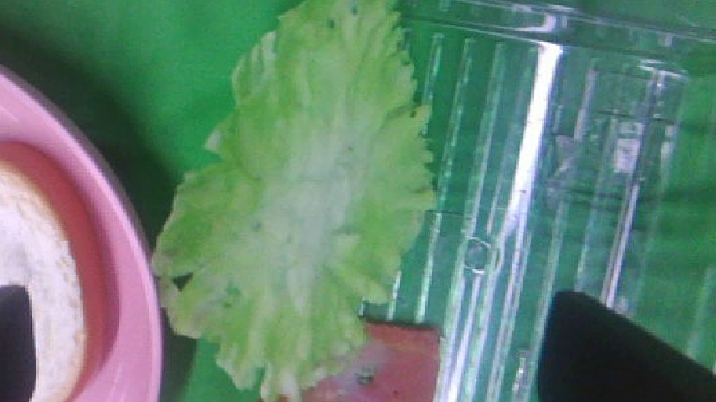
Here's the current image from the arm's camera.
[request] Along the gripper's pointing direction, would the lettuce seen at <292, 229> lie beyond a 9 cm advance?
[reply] No.
